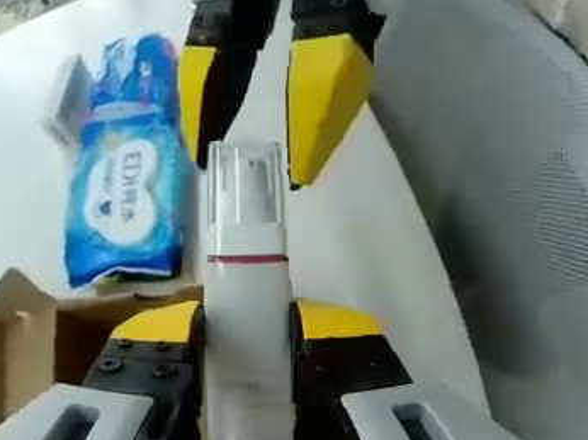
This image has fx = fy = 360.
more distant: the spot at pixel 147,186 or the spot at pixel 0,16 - the spot at pixel 0,16
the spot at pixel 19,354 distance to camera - 0.248 m
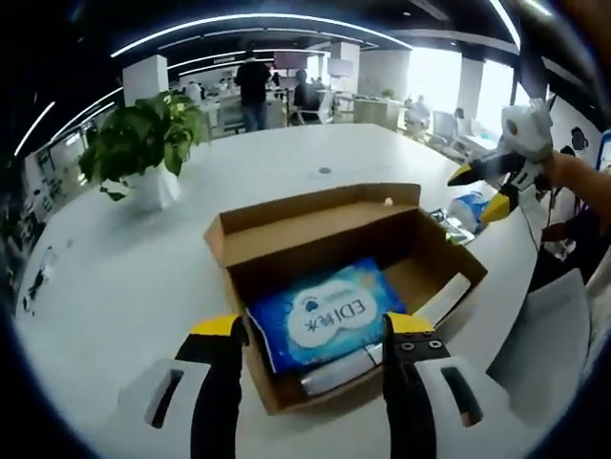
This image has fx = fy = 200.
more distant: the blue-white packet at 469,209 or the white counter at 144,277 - the blue-white packet
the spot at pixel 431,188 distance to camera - 0.523 m
